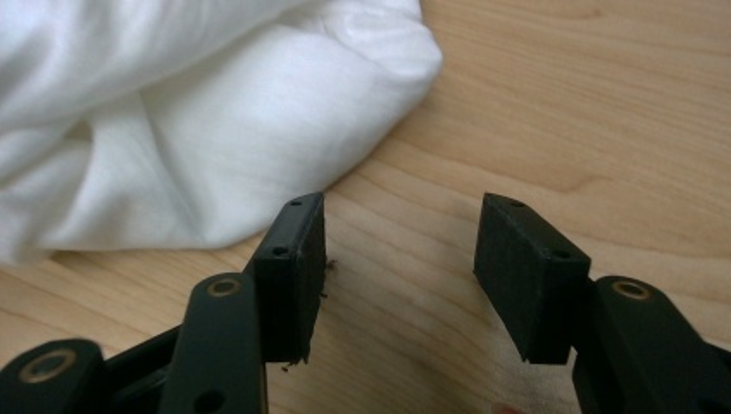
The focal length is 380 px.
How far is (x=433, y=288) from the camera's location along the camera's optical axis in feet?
0.363

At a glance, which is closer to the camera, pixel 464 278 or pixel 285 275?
pixel 285 275

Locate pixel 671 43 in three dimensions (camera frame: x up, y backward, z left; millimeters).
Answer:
(71, -163, -134)

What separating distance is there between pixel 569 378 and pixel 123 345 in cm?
12.1

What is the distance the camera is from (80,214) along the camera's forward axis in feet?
0.316

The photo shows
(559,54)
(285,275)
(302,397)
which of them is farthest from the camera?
(559,54)

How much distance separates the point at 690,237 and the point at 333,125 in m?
0.117

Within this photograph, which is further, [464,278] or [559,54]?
[559,54]

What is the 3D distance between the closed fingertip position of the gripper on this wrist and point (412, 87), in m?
0.045

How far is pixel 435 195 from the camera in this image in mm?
126

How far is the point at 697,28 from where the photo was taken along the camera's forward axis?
168 millimetres

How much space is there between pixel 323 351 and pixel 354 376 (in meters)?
0.011

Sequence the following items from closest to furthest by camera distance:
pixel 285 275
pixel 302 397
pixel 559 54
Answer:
pixel 285 275 → pixel 302 397 → pixel 559 54

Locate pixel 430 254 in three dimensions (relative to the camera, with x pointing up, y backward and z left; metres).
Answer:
(-0.015, -0.116, -0.020)

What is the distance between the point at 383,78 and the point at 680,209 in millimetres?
106

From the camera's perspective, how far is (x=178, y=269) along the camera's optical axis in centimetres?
11.3

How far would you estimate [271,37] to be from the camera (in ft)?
0.373

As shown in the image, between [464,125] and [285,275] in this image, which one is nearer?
[285,275]

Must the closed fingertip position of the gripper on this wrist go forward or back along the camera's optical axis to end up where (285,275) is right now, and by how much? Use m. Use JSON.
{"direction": "back", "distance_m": 0.045}

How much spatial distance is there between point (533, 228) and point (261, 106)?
0.264 ft

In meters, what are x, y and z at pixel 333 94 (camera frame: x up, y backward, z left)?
(0.033, -0.111, 0.009)

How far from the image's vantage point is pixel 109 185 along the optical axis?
9.7cm

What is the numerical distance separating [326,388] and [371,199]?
2.30 inches

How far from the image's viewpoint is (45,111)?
84 mm

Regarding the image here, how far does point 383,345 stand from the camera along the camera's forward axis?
103 mm

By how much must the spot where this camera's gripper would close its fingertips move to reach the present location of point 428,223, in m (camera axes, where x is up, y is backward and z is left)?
(0.001, -0.009, -0.012)

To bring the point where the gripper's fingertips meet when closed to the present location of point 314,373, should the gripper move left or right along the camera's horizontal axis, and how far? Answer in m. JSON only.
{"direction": "left", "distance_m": 0.022}
